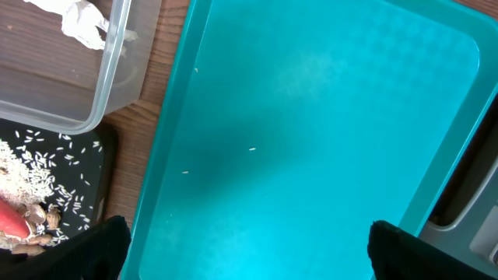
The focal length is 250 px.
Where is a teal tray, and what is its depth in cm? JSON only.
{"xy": [343, 85], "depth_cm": 25.2}
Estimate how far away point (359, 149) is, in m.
0.268
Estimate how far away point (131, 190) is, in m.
0.274
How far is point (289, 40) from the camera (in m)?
0.241
